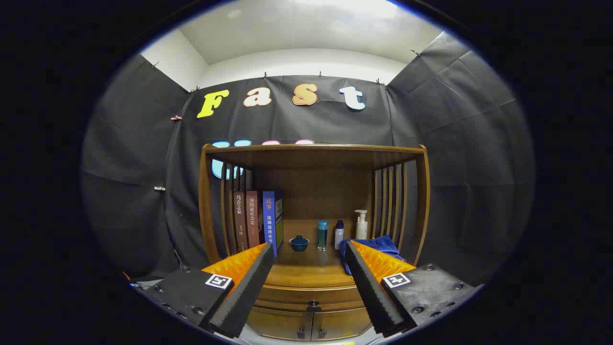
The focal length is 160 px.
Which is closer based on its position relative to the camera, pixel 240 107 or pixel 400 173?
pixel 400 173

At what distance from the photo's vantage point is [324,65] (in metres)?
1.157

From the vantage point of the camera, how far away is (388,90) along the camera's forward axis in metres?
1.095

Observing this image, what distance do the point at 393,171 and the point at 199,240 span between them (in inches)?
55.23

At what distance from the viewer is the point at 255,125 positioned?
40.53 inches

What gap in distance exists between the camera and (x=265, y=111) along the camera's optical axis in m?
1.042

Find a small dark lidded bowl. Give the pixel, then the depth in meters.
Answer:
(299, 242), 0.529 meters

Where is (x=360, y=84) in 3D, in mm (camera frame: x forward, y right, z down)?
(1099, 448, -967)

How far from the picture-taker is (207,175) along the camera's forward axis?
0.331m

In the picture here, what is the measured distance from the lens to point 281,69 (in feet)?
3.733

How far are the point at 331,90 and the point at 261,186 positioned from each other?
1021mm

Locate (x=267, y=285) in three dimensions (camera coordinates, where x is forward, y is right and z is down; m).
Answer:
(0.293, -0.105, 0.306)

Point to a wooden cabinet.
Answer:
(313, 158)

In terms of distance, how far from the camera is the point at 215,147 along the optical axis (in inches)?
13.05

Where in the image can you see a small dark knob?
(313, 304)

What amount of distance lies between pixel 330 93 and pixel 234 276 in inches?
52.39

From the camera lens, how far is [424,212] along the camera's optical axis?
30.6 centimetres

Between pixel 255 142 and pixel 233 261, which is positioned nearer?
pixel 233 261

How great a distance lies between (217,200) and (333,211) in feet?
2.580

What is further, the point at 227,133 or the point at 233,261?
the point at 227,133

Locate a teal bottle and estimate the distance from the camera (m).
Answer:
[323, 235], 0.545 m

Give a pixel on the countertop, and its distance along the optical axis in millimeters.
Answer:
(306, 270), 387 millimeters

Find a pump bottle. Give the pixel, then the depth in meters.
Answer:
(362, 224), 0.547 meters
